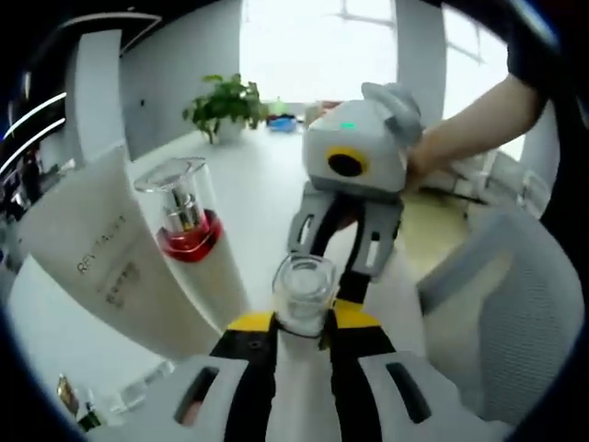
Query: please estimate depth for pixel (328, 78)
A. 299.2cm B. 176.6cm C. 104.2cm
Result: B
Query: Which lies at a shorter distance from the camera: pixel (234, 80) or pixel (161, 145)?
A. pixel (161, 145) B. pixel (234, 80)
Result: B
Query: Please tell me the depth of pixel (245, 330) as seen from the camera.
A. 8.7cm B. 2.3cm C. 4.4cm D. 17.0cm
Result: A
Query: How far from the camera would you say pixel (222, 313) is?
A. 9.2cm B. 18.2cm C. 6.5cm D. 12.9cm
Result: D
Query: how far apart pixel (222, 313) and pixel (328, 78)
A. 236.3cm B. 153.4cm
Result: A
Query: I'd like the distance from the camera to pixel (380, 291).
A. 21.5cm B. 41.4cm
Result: A
